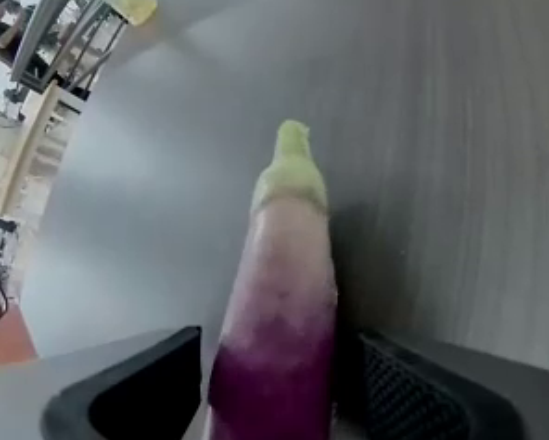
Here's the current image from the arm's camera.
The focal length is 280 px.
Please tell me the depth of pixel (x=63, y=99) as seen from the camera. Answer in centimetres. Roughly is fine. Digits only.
132
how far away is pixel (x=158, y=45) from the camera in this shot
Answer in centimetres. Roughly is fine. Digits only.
30
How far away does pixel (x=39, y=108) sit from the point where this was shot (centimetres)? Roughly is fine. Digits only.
118
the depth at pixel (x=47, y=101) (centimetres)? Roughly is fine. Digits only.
120
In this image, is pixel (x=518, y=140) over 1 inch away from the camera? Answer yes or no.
Yes.
